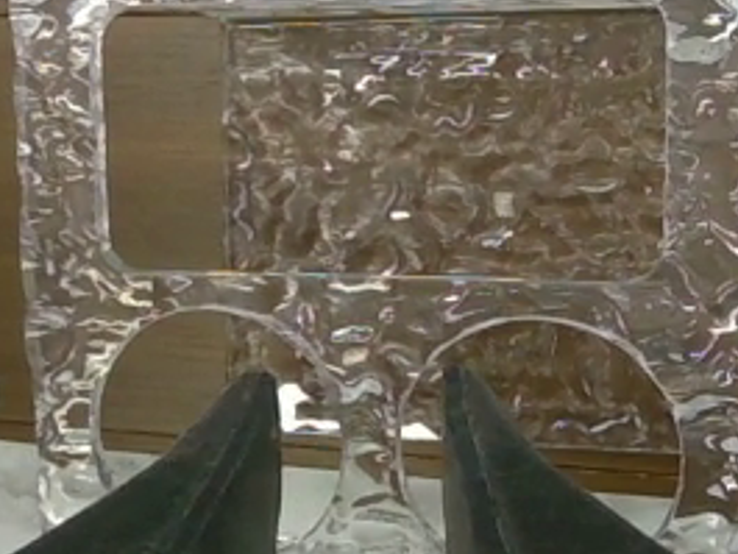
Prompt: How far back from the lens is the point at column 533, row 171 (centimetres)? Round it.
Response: 14

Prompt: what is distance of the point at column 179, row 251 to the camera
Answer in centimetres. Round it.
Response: 15

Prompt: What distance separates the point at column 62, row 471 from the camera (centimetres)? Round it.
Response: 16

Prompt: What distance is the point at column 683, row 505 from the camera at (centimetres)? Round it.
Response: 14

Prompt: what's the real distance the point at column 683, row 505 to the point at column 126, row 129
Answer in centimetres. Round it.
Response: 9

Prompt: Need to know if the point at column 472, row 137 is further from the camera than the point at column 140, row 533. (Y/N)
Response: Y.

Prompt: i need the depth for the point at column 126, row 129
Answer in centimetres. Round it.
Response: 15

